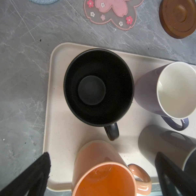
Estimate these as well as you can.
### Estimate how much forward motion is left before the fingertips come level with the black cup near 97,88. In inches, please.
5.8

